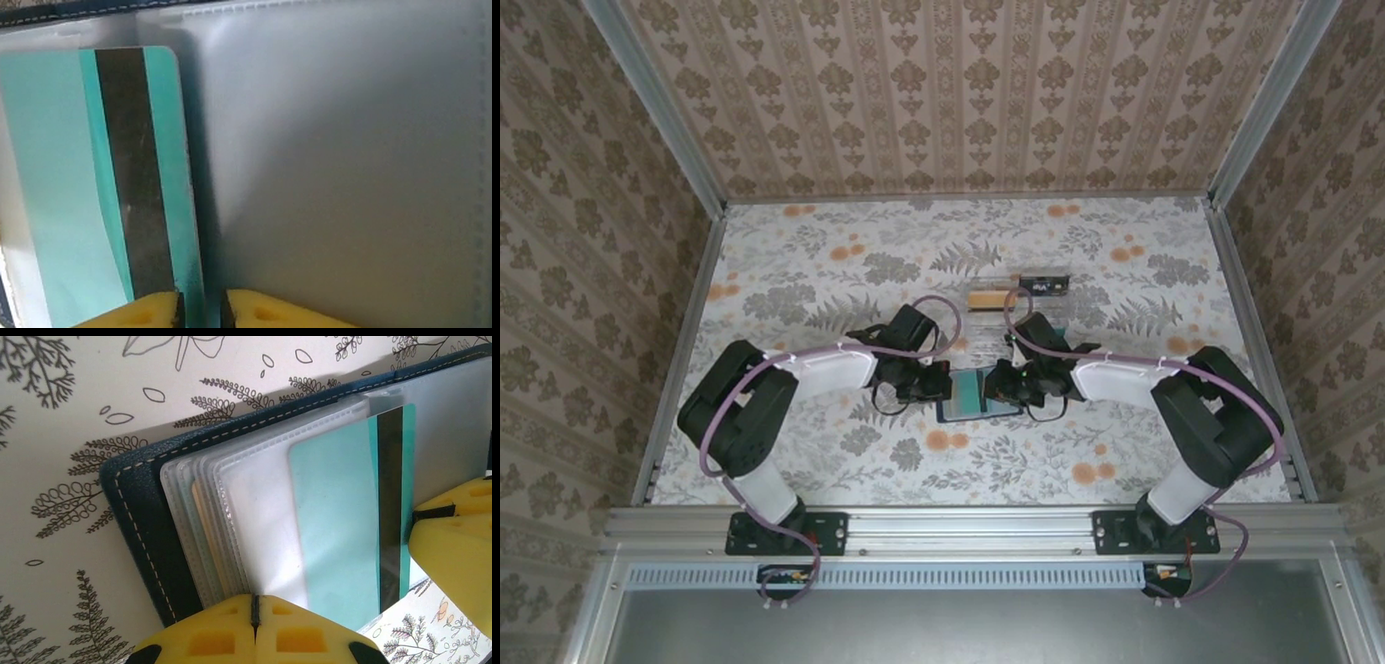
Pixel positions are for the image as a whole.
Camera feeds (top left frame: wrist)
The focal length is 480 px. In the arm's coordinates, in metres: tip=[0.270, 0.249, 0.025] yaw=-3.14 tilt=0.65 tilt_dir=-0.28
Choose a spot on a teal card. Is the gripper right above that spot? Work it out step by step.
Teal card: at (64, 166)
Where the gripper would land: (214, 302)
Offset right in the picture ≈ -0.044 m
Offset up in the picture ≈ 0.019 m
Picture right, in the arm's axes = (cos(yaw), sin(yaw)) = (cos(-3.14), sin(-3.14)) = (-1.000, -0.002)
Picture up, in the arm's axes = (-sin(yaw), cos(yaw)) = (0.002, -1.000)
Move = offset right * picture right + offset up * picture up = -0.044 * (-1.000, -0.002) + 0.019 * (0.002, -1.000) = (0.044, -0.019) m
New position = tip + move = (0.270, 0.249) + (0.044, -0.019) = (0.314, 0.230) m
Distance to move = sqrt(0.044^2 + (-0.019)^2) = 0.048 m
Lined up (within 0.02 m)? 0.048 >= 0.02, so no
